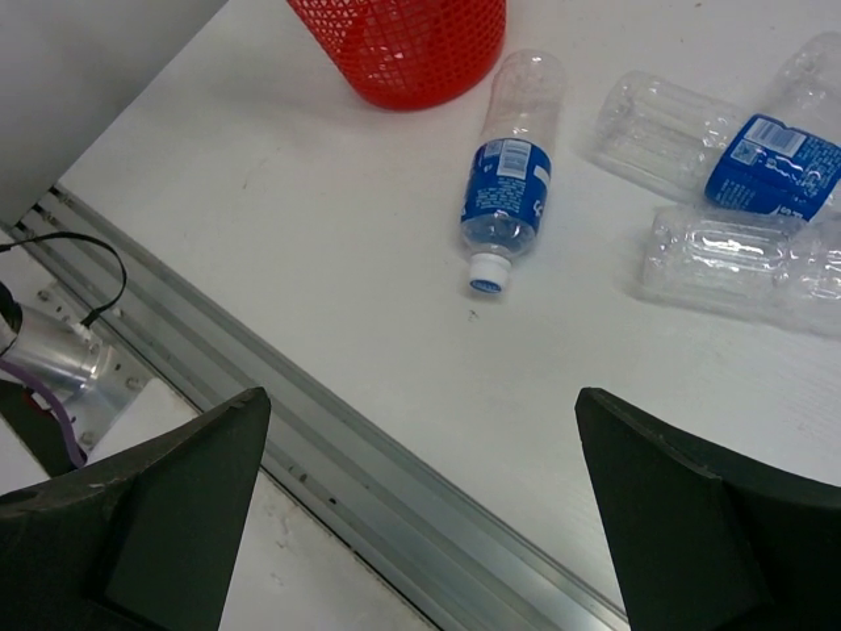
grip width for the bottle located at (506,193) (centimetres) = 6
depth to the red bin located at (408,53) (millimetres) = 460
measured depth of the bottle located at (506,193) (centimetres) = 38
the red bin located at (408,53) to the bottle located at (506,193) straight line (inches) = 7
